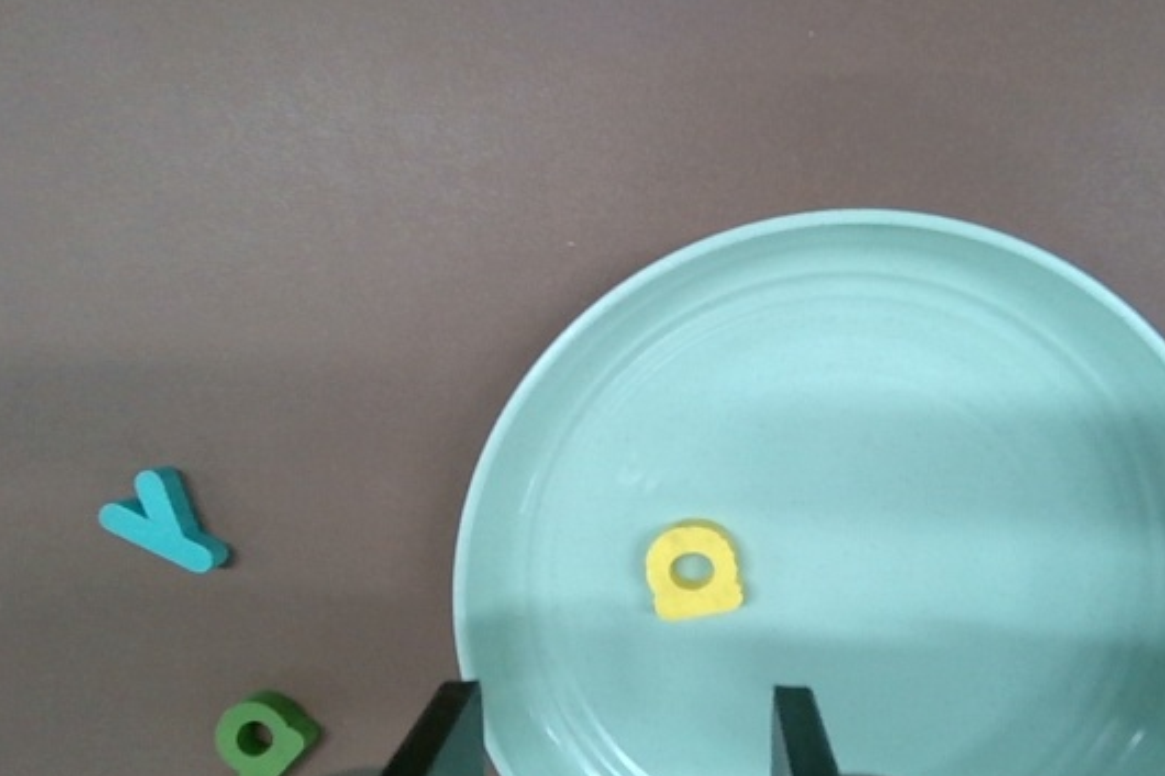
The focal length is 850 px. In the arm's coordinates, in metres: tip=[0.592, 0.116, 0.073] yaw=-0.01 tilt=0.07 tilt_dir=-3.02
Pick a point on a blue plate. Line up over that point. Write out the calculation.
Blue plate: at (972, 482)
Going straight down, the gripper lands at: (661, 613)
Gap right in the image ~ 0.084 m
Gap up in the image ~ 0.034 m
Image right, in the arm's axes = (cos(yaw), sin(yaw)) = (cos(-0.01), sin(-0.01)) = (1.000, -0.010)
Image up, in the arm's axes = (-sin(yaw), cos(yaw)) = (0.010, 1.000)
Move = gap right * image right + gap up * image up = 0.084 * (1.000, -0.010) + 0.034 * (0.010, 1.000) = (0.084, 0.033) m
Target = tip + move = (0.592, 0.116) + (0.084, 0.033) = (0.676, 0.149) m
Length of the move = sqrt(0.084**2 + 0.033**2) = 0.090 m
Lined up before the move (within 0.02 m)? 0.090 >= 0.02, so no
